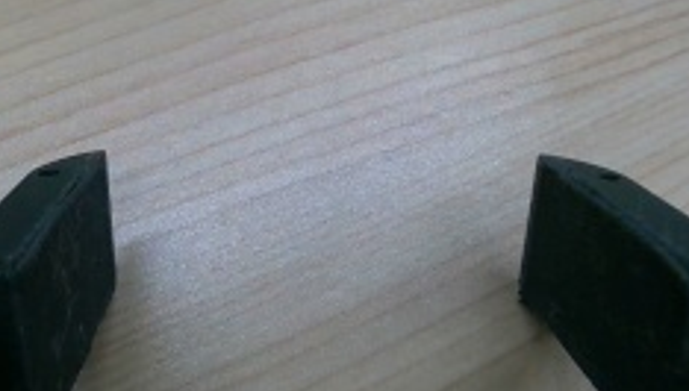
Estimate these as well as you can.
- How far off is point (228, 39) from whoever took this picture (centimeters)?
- Maybe 12.7 centimeters.
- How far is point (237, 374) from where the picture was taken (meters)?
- 0.098 meters.
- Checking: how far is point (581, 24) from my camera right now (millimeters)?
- I'd estimate 140 millimeters.
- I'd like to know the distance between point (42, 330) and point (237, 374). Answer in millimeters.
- Around 41 millimeters.
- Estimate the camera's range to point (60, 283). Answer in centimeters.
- Around 6.7 centimeters.
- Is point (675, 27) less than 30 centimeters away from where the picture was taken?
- Yep.
